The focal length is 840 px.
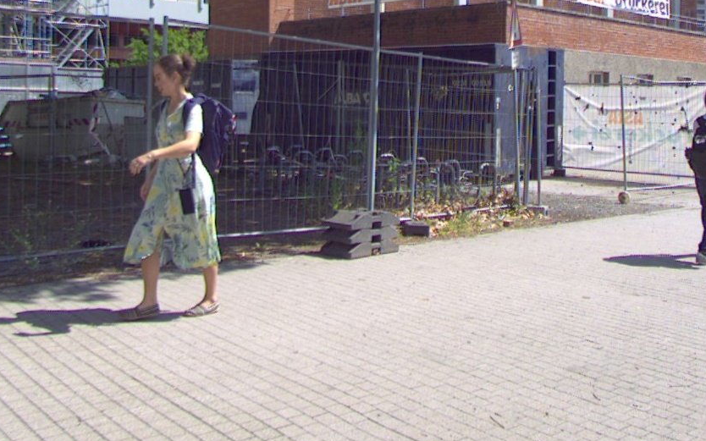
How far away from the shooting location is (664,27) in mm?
27496

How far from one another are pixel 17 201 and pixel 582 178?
36.2ft

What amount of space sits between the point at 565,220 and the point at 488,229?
5.27 feet

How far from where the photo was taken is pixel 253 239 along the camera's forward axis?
8553mm

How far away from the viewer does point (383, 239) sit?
8041 millimetres

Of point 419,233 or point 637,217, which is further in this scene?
point 637,217

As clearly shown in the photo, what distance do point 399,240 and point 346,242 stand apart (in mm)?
988

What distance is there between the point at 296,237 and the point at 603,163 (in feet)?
35.1

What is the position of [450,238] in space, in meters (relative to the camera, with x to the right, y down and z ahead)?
(1.05, 0.17, 9.03)

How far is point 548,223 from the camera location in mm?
10503

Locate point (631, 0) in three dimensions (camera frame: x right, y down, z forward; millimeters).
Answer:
(9031, -6831, 26522)

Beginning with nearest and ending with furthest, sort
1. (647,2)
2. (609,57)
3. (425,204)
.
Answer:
(425,204) → (609,57) → (647,2)

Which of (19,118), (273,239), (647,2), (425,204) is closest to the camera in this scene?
(273,239)

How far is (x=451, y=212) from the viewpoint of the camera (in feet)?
33.7

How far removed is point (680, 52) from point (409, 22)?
35.2ft

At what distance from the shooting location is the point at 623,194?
45.2 ft

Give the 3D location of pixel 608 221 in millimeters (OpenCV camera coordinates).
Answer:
(3273, 6, 10830)

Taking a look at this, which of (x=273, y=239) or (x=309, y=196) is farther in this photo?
(x=309, y=196)

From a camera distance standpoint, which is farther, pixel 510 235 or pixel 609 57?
pixel 609 57

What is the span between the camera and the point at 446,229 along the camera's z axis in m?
9.61

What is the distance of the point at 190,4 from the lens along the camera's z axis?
4454cm

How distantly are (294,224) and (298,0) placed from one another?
793 inches

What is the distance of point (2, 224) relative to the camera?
910 centimetres
